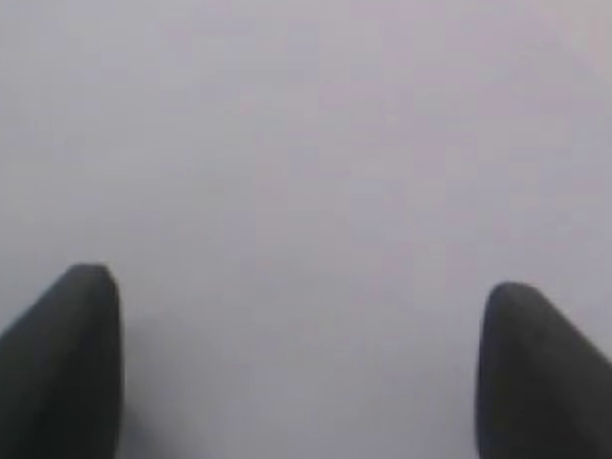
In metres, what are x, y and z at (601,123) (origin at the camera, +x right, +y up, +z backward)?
(0.044, 0.016, -0.144)

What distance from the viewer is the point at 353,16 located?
14.6 centimetres

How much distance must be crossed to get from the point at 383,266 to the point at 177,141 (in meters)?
0.034

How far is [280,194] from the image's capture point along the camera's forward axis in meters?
0.138

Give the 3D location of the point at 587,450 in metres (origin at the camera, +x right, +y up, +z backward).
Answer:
(0.024, -0.019, -0.085)

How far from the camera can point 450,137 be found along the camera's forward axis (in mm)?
142

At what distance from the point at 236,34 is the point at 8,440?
0.077 m

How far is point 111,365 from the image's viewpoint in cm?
11.7

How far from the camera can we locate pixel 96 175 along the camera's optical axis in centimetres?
13.8

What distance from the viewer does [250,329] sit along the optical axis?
0.133 m

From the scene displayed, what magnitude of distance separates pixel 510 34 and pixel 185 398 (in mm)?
72

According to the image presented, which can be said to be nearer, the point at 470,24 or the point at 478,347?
the point at 478,347

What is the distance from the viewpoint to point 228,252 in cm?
13.6

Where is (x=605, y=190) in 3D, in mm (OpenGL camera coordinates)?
(43, 6, -141)

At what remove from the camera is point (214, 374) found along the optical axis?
13.2 centimetres

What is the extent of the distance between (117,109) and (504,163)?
0.056 m

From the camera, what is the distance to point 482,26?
14.7 centimetres

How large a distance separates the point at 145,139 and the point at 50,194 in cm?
1.5

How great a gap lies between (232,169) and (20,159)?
30 mm
